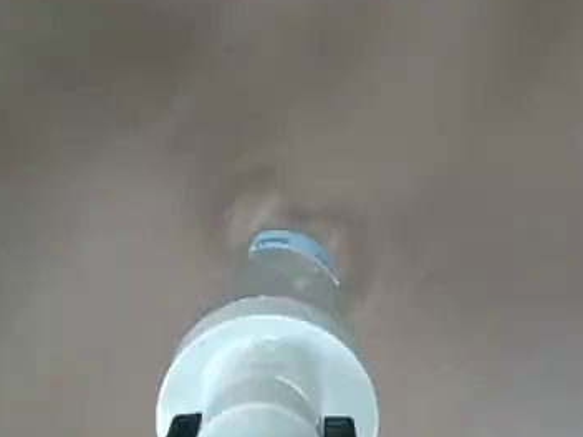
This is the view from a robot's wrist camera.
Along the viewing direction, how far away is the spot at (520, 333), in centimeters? 42.6 cm.
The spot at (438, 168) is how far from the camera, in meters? 0.416 m.
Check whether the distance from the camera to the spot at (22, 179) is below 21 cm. No
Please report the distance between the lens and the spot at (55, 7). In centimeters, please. About 40.7 cm from the camera.
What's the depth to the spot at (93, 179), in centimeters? About 41.7 cm from the camera.
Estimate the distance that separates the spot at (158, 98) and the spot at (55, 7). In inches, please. ~3.4 in
